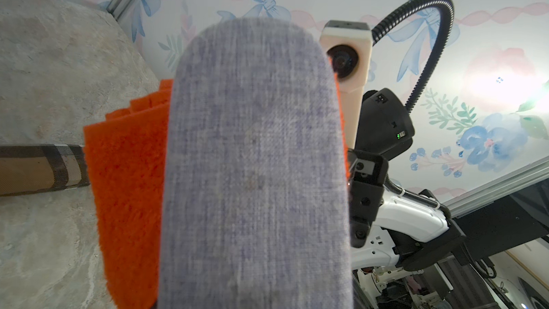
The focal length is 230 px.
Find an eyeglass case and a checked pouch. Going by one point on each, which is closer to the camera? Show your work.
Eyeglass case: at (254, 181), depth ≈ 6.7 cm
Checked pouch: at (20, 170), depth ≈ 27.3 cm
Compare the depths: 6.7 < 27.3
Closer to the camera: eyeglass case
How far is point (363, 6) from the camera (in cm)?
57.0
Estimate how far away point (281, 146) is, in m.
0.069
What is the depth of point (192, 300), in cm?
6.3
